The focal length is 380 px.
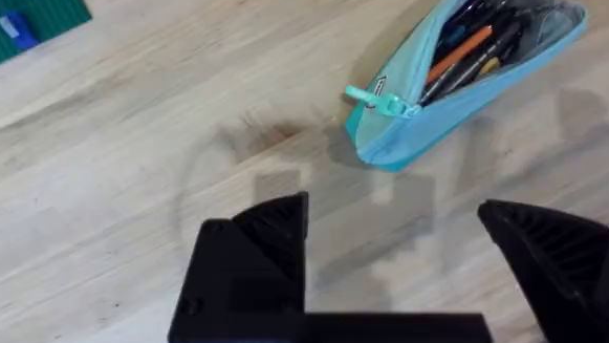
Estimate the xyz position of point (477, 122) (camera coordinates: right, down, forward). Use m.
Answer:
(0.187, -0.053, 0.411)

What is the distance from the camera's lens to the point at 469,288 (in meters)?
0.409

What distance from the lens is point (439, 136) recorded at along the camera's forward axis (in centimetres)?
37.8

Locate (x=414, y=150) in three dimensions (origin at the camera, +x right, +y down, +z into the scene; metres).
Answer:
(0.108, -0.020, 0.373)

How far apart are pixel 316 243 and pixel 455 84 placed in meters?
0.212

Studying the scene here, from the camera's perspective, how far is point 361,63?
1.325ft

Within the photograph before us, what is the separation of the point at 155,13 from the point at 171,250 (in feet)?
0.792

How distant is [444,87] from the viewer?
0.374 m

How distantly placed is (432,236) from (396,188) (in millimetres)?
65

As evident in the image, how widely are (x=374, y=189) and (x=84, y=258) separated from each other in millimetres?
305

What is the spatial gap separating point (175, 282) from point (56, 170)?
164mm

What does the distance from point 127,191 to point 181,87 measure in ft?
0.391

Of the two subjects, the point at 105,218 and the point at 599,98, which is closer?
the point at 105,218

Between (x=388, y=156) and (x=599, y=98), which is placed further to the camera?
(x=599, y=98)

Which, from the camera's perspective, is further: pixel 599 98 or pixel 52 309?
pixel 599 98

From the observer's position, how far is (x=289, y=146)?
399 millimetres

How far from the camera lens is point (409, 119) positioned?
12.38 inches

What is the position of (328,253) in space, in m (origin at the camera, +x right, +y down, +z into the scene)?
(0.026, 0.086, 0.400)

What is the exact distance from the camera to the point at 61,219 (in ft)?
1.266

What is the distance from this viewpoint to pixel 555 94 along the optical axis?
0.416 metres

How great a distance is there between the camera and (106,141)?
389mm
